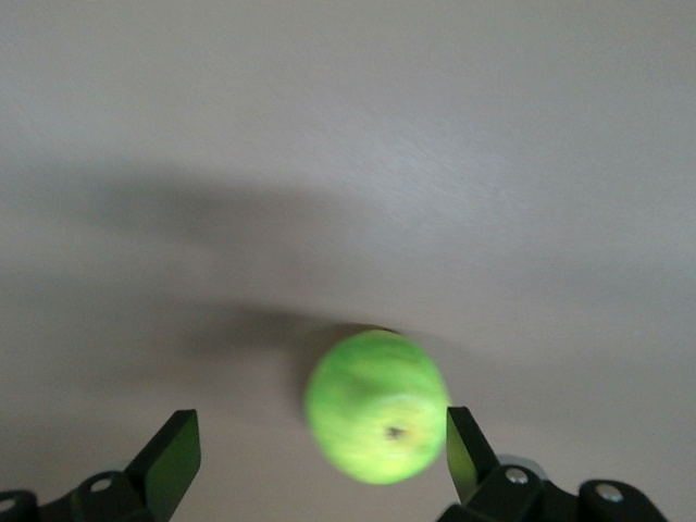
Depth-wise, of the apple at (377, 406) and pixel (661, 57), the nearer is the apple at (377, 406).
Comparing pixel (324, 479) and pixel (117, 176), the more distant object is pixel (324, 479).
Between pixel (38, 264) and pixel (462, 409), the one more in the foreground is pixel (462, 409).
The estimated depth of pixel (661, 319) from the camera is 27cm.
